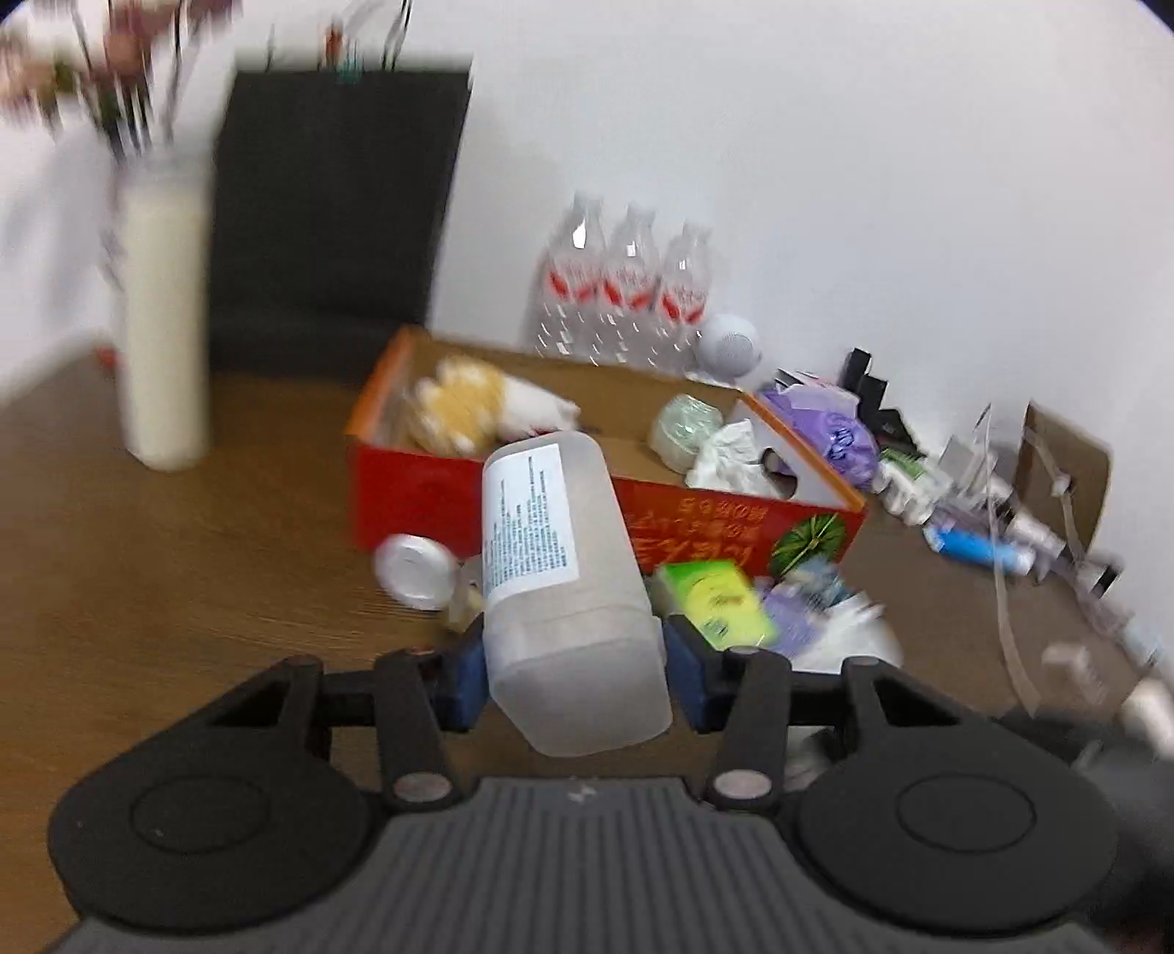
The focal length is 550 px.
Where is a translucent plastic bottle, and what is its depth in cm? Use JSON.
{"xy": [572, 634], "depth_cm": 11.8}
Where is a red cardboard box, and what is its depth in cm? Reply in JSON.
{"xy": [405, 488], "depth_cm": 27.0}
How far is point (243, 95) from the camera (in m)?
0.34
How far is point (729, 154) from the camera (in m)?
0.54
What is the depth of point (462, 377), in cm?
41.7
